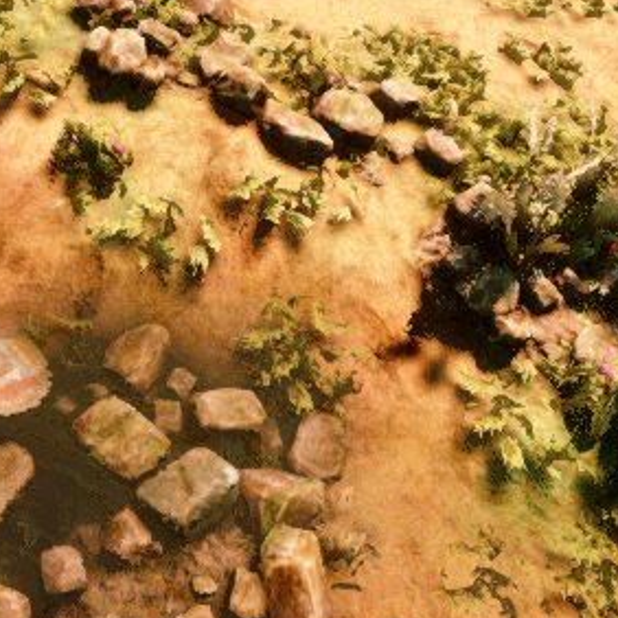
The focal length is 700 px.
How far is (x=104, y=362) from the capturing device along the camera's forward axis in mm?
4638

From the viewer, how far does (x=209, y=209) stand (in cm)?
513

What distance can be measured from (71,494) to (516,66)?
5640mm

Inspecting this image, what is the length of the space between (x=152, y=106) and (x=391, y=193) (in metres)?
2.10

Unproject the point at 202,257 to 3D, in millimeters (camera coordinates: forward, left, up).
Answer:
(4978, 775, 382)

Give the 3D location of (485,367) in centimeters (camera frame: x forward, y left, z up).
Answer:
(534, -121, -36)

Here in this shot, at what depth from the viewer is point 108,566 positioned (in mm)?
4074

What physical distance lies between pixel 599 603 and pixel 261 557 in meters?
2.12

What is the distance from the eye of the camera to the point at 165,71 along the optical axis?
5.29 meters

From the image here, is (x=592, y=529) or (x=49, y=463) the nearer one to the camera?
(x=49, y=463)

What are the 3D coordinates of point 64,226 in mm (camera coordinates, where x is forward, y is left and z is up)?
(4668, 1704, 570)

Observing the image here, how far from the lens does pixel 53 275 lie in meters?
4.60

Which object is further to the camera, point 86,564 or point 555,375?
point 555,375

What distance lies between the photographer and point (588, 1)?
25.5 feet

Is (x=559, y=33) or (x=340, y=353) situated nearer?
(x=340, y=353)

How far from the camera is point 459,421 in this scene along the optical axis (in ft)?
16.9

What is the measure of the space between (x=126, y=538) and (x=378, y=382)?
6.59ft

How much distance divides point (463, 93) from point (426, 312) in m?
2.27

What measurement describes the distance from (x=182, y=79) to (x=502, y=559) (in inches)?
157

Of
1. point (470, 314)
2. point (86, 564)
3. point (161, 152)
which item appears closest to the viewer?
point (86, 564)

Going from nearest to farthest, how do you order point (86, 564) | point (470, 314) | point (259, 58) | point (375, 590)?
point (86, 564), point (375, 590), point (470, 314), point (259, 58)

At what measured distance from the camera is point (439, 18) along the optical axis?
7087 mm

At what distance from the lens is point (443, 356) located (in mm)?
5337
